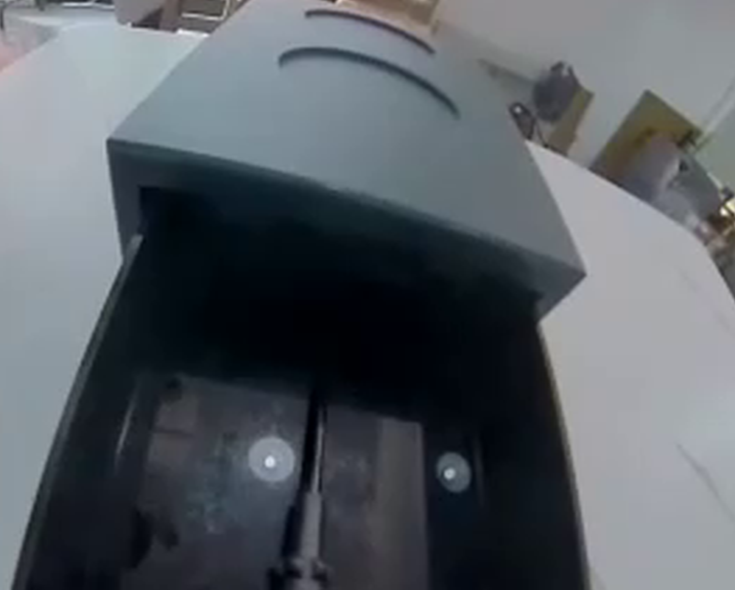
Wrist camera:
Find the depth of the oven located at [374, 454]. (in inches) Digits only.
No oven in this image
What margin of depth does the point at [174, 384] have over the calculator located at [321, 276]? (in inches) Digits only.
Can't see any calculator
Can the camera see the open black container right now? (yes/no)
Yes
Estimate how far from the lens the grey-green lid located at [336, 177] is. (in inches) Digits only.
5.0
